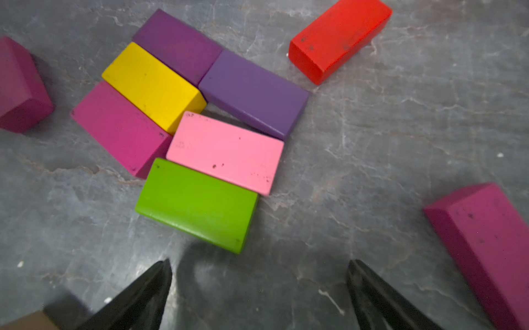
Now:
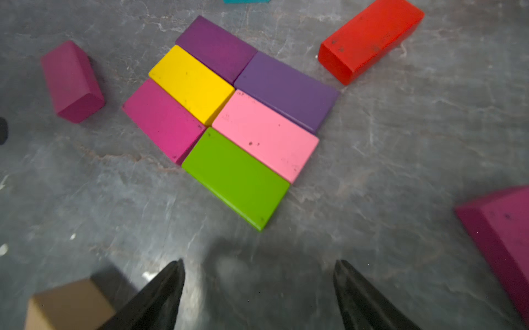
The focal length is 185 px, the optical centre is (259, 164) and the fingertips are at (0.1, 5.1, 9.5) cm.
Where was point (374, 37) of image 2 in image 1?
[346, 34]
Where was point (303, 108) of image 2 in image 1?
[274, 112]
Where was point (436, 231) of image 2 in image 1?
[406, 231]
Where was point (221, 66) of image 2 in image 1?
[184, 66]
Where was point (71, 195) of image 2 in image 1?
[16, 217]
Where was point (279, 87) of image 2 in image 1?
[248, 89]
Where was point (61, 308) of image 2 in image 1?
out of view
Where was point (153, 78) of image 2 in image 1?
[107, 80]
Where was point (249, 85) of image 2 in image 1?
[215, 88]
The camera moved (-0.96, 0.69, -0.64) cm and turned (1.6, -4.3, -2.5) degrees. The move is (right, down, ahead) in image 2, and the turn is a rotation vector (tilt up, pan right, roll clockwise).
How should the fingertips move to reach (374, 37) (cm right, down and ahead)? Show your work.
Match in image 1: (346, 34)
Lens distortion: small
Corrected for the turn = (346, 34) rotated by (-1.6, 4.3, 2.5) degrees = (367, 41)
Parallax in x = 367 - 374 = -7 px, too small to triangulate
Depth by eye ≈ 11.7 cm
Right of the camera ≈ 7.3 cm
Down from the camera ≈ -7.5 cm
From the fingertips = (right, down, depth) - fingertips = (7.3, -7.5, 11.7) - (0.1, 5.1, 9.5) = (7.2, -12.6, 2.2) cm
If I closed now, would that point be between the fingertips? no
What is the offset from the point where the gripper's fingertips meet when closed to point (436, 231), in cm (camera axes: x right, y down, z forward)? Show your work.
Match in image 1: (406, 231)
Lens distortion: small
Corrected for the turn = (406, 231) rotated by (-1.6, 4.3, 2.5) degrees = (429, 249)
Parallax in y = 249 - 231 = 18 px
Pixels from centre = 249 - 164 = 85 px
Depth = (focal length × move down - pixels from centre × move ahead) / parallax = (185 × 0.69 - 85 × (-0.64)) / 18 = (127.65 - (-54.4)) / 18 = 182.05 / 18 = 10.1 cm
Right of the camera ≈ 9.7 cm
Down from the camera ≈ 3.4 cm
From the fingertips = (right, down, depth) - fingertips = (9.7, 3.4, 10.1) - (0.1, 5.1, 9.5) = (9.6, -1.7, 0.6) cm
If I closed now, would that point be between the fingertips? no
